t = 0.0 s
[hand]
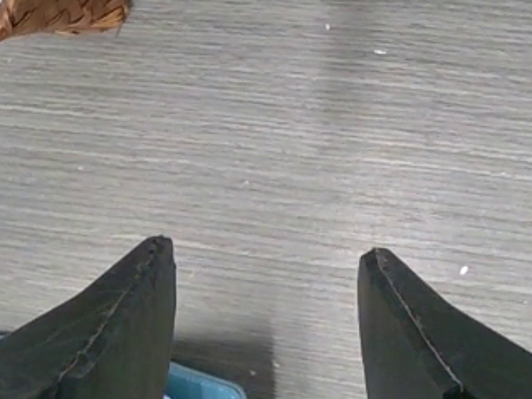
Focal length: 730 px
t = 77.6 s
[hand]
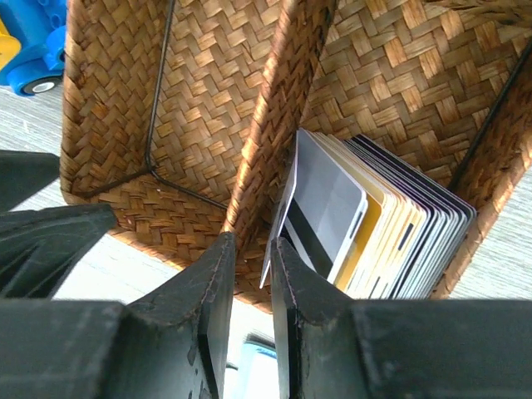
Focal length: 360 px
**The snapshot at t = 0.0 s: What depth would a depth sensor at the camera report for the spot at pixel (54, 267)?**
33.3 cm

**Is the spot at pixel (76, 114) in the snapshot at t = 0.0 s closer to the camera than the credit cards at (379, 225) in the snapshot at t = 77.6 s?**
nope

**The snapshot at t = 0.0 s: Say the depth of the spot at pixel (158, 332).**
12.6 cm

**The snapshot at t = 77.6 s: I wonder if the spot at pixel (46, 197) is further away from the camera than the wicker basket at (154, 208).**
yep

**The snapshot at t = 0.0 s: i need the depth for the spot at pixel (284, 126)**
28.7 cm

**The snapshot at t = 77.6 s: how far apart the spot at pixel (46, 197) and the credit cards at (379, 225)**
28.5 cm

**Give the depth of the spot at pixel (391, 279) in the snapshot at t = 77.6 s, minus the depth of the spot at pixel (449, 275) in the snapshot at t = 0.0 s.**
-14.3 cm

